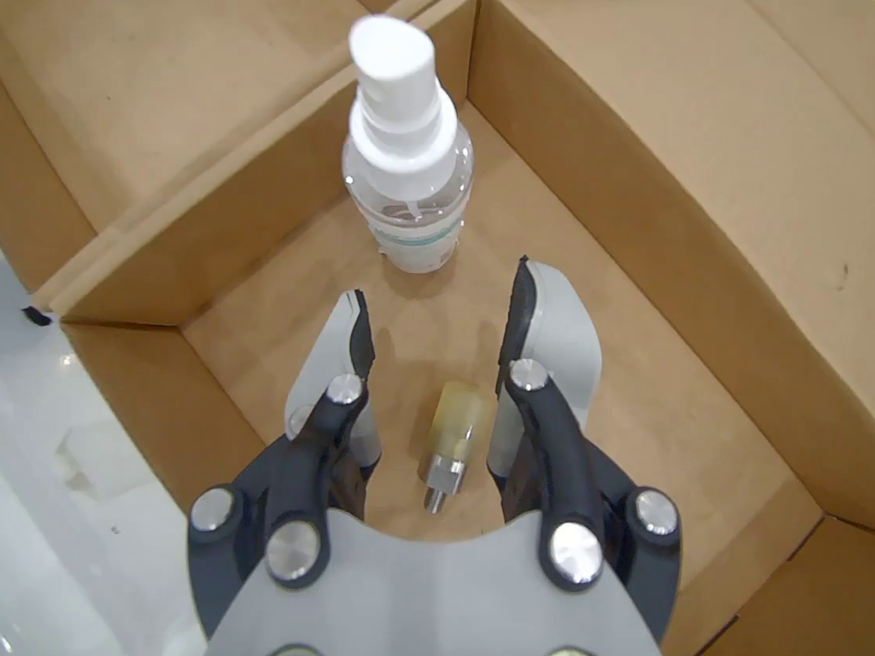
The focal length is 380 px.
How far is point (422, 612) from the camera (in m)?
0.05
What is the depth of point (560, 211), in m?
0.21
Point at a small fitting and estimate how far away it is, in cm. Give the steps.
Location: (452, 436)
Opposite edges: (431, 512), (470, 386)
Apparent size = sqrt((470 - 431)^2 + (512 - 386)^2) = 132 px
Real size ≈ 6.3 cm
Depth = focal length * real size / apparent size = 380 * 6.3 / 132 = 18.1 cm
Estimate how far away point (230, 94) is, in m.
0.21
